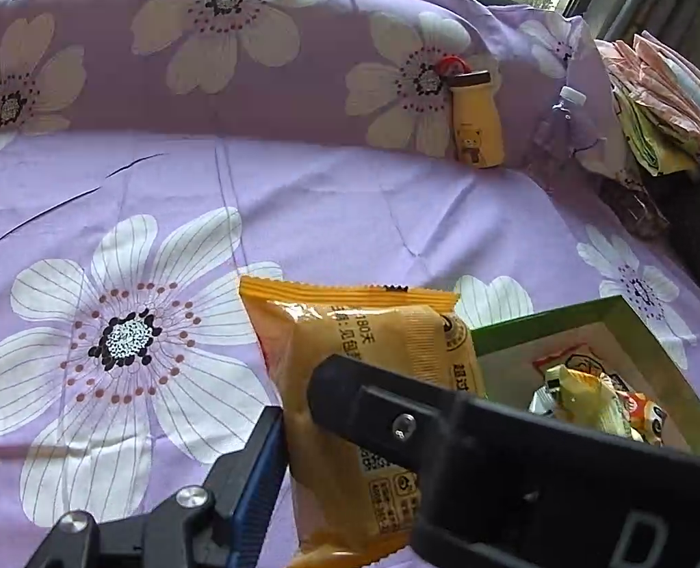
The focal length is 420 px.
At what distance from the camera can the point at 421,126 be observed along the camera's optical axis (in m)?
0.553

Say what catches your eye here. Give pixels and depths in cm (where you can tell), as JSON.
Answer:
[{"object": "yellow bottle", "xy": [475, 117], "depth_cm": 51.9}, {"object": "purple flowered bedsheet", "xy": [105, 206], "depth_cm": 32.6}, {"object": "orange snack packet", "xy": [326, 480], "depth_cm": 9.9}, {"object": "green box", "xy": [605, 371]}, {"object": "clear plastic bottle", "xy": [564, 125]}]

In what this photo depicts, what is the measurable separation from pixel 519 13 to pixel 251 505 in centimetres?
77.8

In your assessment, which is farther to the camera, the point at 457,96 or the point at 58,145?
the point at 457,96

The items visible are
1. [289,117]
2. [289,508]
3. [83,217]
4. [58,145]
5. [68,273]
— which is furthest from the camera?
[289,117]

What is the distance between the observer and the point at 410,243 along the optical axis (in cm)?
37.9

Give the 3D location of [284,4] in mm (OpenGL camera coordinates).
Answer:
(-87, 352, -438)

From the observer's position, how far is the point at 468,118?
20.61 inches

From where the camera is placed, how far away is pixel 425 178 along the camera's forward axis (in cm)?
47.5

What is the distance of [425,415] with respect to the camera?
0.067 meters

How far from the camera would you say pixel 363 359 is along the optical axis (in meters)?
0.108

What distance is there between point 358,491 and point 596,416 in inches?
6.22

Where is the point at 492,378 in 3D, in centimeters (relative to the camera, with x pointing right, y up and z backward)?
(10.4, -6.9, -29.0)

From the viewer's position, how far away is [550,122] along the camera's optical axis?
0.531m

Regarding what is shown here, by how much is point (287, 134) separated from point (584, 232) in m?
0.414

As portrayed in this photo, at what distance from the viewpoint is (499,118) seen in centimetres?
54.9

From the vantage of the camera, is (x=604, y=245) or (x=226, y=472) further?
(x=604, y=245)

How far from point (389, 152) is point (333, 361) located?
457 mm
